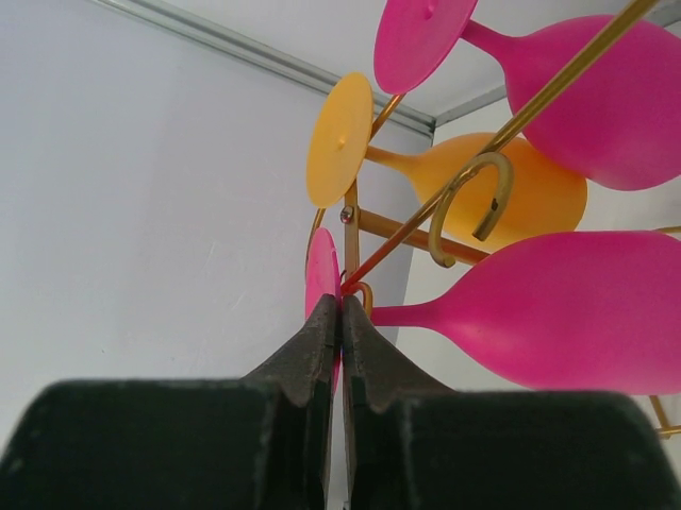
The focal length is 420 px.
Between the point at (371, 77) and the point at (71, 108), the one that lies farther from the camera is the point at (371, 77).
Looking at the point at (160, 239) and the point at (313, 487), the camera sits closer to the point at (313, 487).
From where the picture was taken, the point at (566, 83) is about 4 inches away.
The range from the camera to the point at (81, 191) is 23 inches.
